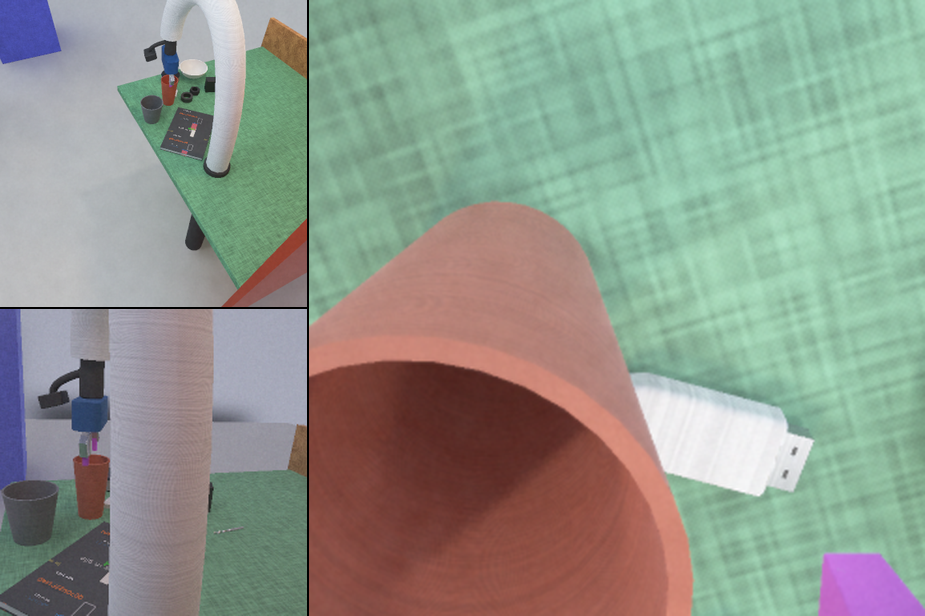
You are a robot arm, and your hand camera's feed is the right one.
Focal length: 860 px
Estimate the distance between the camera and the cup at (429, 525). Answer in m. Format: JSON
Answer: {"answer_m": 0.162}
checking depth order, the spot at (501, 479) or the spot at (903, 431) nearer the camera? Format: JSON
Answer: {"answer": "spot at (501, 479)"}
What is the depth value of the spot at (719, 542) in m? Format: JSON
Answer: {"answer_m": 0.239}
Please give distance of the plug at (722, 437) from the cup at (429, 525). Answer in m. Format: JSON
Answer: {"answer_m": 0.082}
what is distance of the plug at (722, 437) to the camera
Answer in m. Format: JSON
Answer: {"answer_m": 0.216}
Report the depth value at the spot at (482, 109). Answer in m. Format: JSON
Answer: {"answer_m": 0.197}
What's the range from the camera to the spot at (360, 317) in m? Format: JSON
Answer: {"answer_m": 0.105}
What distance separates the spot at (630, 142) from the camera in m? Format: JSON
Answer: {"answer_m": 0.201}
